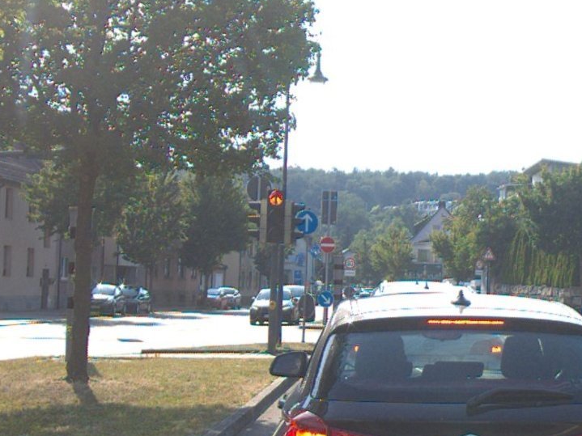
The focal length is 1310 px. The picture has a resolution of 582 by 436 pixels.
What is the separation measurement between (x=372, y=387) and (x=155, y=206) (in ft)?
239

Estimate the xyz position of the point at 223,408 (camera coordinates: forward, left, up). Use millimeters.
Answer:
(14609, 749, -2028)

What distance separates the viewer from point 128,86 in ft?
50.5

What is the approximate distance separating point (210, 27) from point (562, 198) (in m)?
47.4

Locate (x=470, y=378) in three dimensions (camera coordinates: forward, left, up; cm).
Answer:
(557, -77, -66)

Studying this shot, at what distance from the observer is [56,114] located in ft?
59.2

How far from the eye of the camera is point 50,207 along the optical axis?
62.7 m

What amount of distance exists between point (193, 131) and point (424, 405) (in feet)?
39.7

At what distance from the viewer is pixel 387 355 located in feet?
21.0

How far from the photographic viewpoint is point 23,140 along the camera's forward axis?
17598 mm

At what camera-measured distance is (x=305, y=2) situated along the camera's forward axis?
17222mm

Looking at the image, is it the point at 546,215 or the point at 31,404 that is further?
the point at 546,215

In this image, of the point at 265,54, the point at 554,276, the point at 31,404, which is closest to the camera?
the point at 31,404

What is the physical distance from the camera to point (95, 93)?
15.9 metres

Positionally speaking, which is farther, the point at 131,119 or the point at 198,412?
the point at 131,119

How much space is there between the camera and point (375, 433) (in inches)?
200

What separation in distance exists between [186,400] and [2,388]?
10.5ft

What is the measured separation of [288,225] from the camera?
29.2m

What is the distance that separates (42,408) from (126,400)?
140 centimetres

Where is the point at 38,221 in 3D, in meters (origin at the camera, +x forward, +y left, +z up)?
(63.71, 11.94, -0.19)

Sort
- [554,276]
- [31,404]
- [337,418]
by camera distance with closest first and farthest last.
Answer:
[337,418]
[31,404]
[554,276]

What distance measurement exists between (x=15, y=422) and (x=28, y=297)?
181 ft
